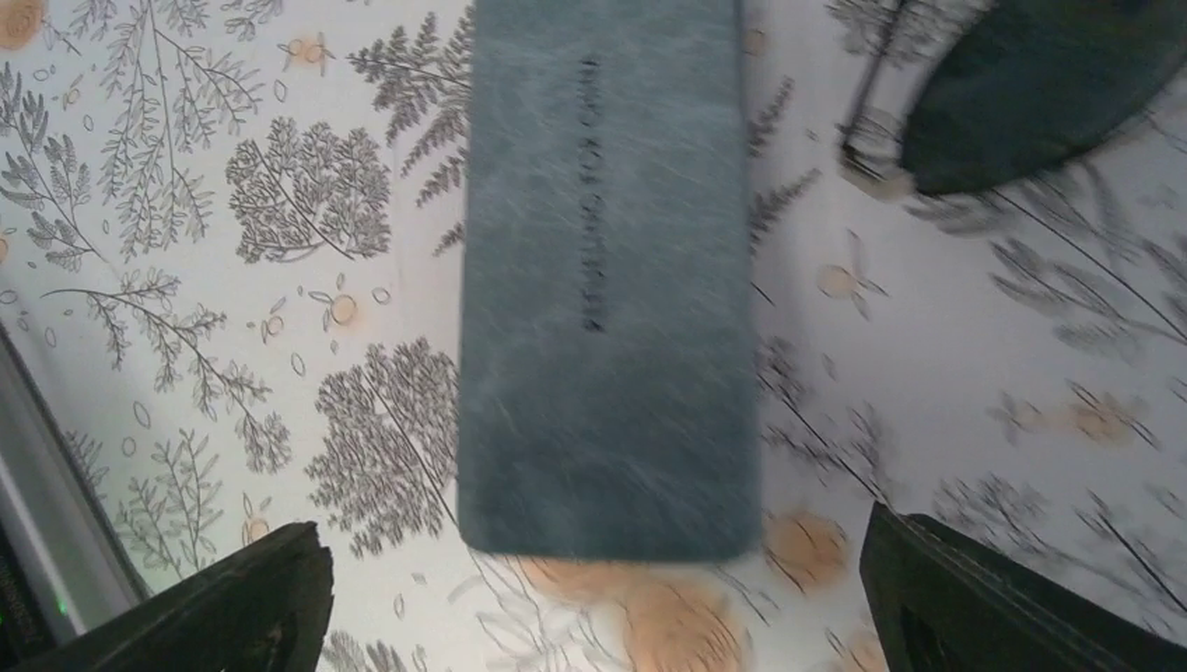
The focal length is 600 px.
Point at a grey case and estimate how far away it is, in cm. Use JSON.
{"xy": [608, 441], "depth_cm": 12.4}
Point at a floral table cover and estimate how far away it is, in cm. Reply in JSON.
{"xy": [233, 132], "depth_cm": 21.2}
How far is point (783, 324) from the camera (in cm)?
15.3
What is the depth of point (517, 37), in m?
0.147
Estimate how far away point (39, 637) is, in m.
0.188
